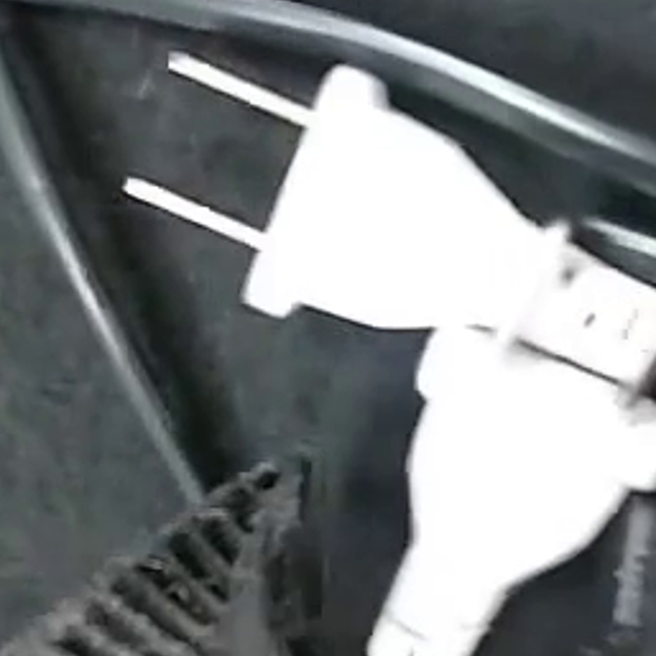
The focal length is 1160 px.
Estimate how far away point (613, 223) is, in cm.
11.2
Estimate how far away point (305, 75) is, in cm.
11.6
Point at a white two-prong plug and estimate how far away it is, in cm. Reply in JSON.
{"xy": [389, 233], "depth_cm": 11.4}
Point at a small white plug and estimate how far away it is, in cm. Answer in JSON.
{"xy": [529, 453], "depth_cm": 11.4}
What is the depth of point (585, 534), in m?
0.114
